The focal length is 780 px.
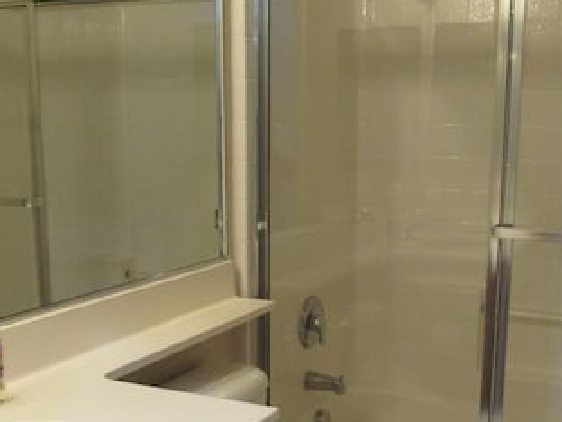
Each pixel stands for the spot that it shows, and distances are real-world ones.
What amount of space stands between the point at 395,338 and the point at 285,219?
0.75 meters

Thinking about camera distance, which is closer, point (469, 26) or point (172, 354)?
point (172, 354)

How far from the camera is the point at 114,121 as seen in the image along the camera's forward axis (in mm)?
2183

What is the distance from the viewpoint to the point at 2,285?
176cm

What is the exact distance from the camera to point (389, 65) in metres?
2.93

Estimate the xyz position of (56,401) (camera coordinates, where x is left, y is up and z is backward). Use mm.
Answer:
(424, -363, -1506)

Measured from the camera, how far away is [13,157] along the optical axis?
186 centimetres

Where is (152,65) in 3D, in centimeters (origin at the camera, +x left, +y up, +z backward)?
(35, 40, -227)

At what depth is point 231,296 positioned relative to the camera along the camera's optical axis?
7.83 feet

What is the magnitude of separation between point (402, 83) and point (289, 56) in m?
0.54

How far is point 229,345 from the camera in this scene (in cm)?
241

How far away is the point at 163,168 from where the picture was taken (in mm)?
2305

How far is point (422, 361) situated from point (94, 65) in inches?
64.6

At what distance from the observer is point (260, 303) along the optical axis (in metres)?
2.34

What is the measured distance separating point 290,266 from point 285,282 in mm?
62

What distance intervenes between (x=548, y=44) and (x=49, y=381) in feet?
6.48

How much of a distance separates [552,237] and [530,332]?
62 cm

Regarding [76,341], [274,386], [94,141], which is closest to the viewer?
[76,341]

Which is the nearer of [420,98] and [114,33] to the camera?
[114,33]

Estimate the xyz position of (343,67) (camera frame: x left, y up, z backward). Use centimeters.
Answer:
(-23, 52, -288)

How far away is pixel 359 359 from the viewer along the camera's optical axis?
9.77 ft

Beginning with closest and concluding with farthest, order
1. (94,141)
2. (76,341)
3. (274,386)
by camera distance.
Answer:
(76,341), (94,141), (274,386)

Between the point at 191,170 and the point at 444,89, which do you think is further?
the point at 444,89
